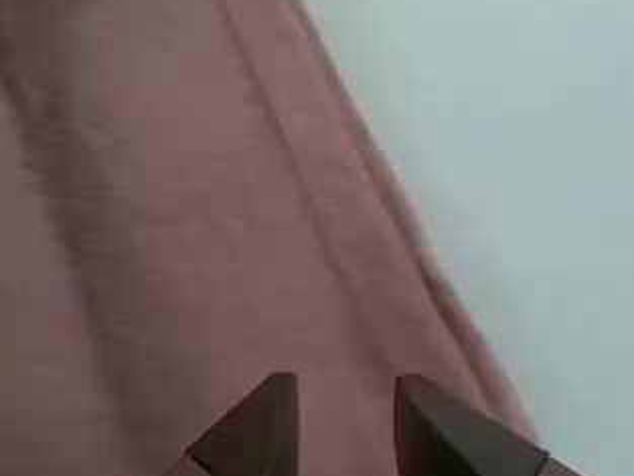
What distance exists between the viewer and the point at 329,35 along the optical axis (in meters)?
0.202

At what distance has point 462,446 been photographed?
0.254ft

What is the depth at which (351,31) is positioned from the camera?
0.666 ft

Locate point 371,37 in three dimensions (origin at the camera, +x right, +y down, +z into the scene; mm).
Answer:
(16, -59, 202)

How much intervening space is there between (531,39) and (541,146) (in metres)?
0.038

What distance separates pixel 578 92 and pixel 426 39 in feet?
0.151

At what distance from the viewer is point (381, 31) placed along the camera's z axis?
20.3 centimetres

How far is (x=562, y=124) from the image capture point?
0.188 m

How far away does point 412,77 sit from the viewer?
0.195 m

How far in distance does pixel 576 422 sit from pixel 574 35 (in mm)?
116

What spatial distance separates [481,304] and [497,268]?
0.035 feet

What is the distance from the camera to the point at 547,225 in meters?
0.173

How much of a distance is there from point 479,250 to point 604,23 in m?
0.087

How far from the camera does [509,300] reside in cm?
16.4

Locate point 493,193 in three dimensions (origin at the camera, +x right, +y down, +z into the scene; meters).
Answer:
(0.046, -0.011, 0.177)

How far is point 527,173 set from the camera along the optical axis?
18.1cm

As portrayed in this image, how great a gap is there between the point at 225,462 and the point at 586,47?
177 mm

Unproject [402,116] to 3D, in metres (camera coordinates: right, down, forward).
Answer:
(0.024, -0.034, 0.189)
